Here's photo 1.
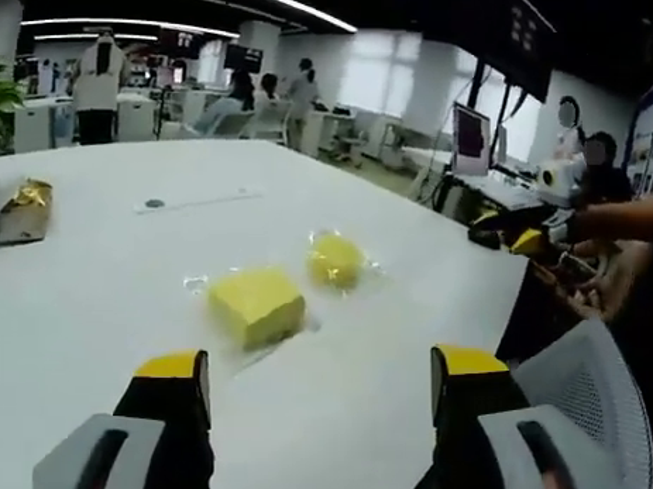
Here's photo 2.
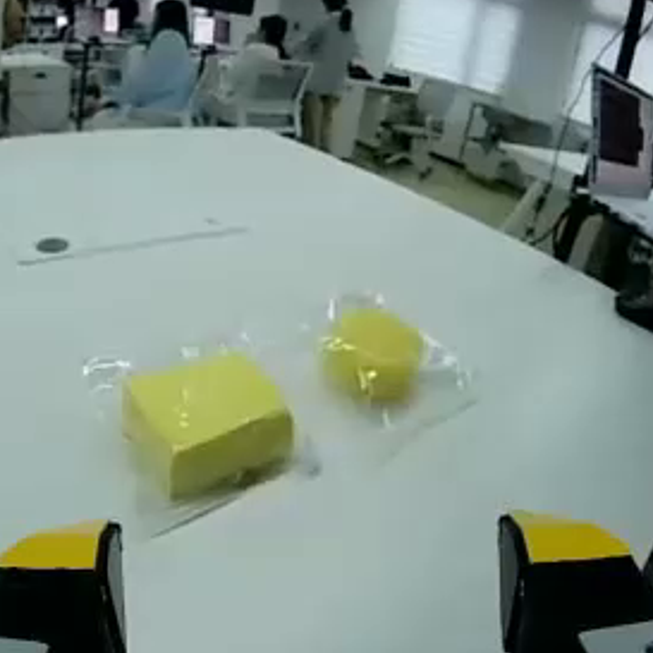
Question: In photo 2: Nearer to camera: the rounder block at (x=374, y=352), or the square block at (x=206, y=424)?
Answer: The closer one is the square block.

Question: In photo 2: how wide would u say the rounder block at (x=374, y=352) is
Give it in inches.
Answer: roughly 3.1 inches

